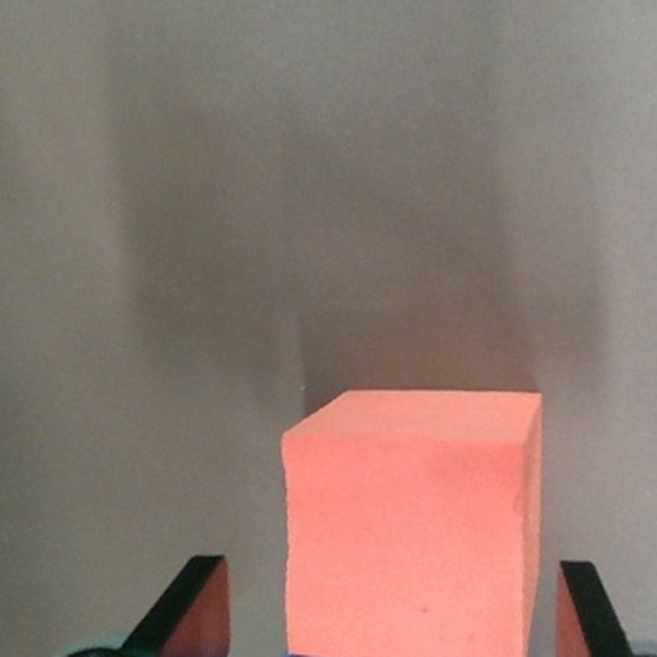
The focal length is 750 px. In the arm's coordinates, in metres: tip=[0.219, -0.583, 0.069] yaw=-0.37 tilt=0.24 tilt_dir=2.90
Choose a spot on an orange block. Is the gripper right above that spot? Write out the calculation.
Orange block: pixel (415, 486)
Going straight down, the gripper lands at: (406, 592)
Offset right in the image ≈ 0.002 m
Offset up in the image ≈ 0.025 m
Image right, in the arm's axes = (cos(yaw), sin(yaw)) = (cos(-0.37), sin(-0.37)) = (0.932, -0.362)
Image up, in the arm's axes = (-sin(yaw), cos(yaw)) = (0.362, 0.932)
Move = offset right * image right + offset up * image up = 0.002 * (0.932, -0.362) + 0.025 * (0.362, 0.932) = (0.011, 0.023) m
Target = tip + move = (0.219, -0.583) + (0.011, 0.023) = (0.230, -0.560) m
Distance to move = sqrt(0.011^2 + 0.023^2) = 0.025 m
Lined up (within 0.02 m)? 0.025 >= 0.02, so no
